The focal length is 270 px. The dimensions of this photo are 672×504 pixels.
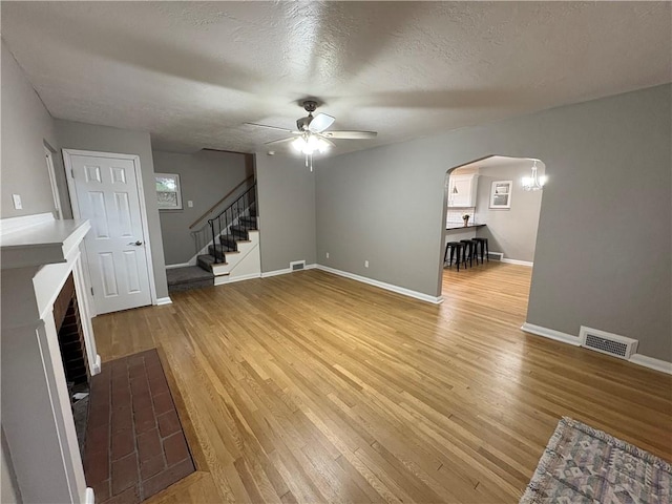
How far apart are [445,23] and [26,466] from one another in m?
2.95

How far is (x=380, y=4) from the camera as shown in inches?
55.0

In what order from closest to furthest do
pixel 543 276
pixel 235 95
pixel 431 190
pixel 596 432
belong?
pixel 596 432 < pixel 235 95 < pixel 543 276 < pixel 431 190

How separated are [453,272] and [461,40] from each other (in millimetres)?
5210

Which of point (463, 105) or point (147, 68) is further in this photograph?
point (463, 105)

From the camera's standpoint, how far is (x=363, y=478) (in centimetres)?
157

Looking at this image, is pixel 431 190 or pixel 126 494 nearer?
pixel 126 494

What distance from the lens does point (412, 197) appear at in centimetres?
438

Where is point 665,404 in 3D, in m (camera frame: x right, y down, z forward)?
(2.55, 1.19, 2.11)

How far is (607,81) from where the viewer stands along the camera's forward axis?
2234 mm

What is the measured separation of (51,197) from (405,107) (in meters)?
3.79

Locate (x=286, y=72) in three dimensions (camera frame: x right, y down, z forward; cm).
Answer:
(-39, -139, 211)

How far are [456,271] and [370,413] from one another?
4.98 metres

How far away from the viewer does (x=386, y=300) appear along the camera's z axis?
14.5 feet

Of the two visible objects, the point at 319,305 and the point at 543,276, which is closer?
the point at 543,276

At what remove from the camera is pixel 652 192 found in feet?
7.99

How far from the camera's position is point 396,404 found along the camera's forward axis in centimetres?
214

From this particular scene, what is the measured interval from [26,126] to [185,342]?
2.34 meters

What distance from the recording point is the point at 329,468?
162cm

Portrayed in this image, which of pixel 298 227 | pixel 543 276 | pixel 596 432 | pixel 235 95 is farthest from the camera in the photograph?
pixel 298 227

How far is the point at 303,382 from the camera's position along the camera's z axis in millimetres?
2404

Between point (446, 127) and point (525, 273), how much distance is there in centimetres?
422

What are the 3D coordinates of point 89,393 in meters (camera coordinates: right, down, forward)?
(-2.06, 1.18, 2.27)
